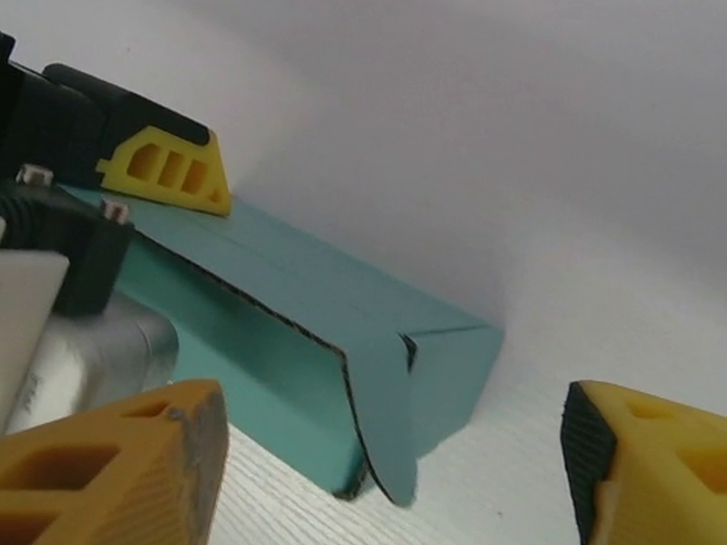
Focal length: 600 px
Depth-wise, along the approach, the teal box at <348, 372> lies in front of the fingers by 0.7 inches.
